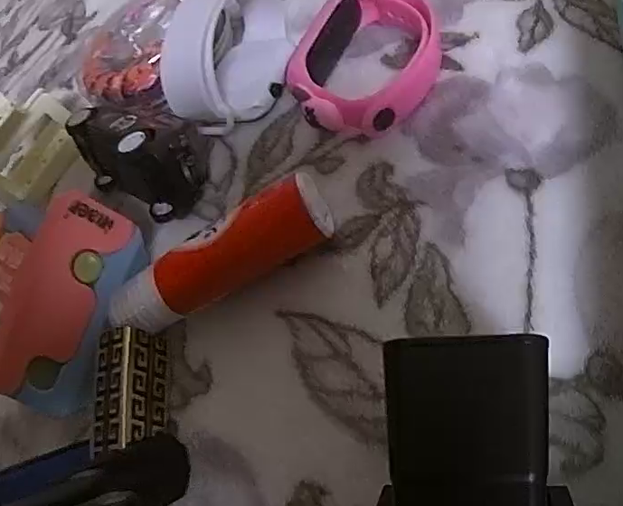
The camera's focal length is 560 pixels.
Operator: Now find how far the spot at (236,490) is from the spot at (82,75). (Unit: mm)
Robot: approximately 183 mm
Operator: Figure out whether the spot at (82,75) or the spot at (236,490) is nearer the camera.
Robot: the spot at (236,490)
Operator: Estimate how far from the lens the spot at (41,476) is. (Unit: mm)
Robot: approximately 134 mm
Operator: what is distance of the spot at (561,308) to the camera
(Unit: mm)
Robot: approximately 128 mm
Operator: If I'm looking through this camera, how far away is the spot at (383,50)? (Unit: mm)
Robot: approximately 194 mm
Operator: What is the depth value of the spot at (151,250)? (Unit: mm)
Robot: approximately 195 mm
Operator: In three-dimensional space, how far apart are the spot at (561,308) and the spot at (455,105)? (Unit: mm)
Robot: approximately 76 mm
Operator: Find the distance between the spot at (455,105) and the camera. (Unit: mm)
Robot: approximately 170 mm
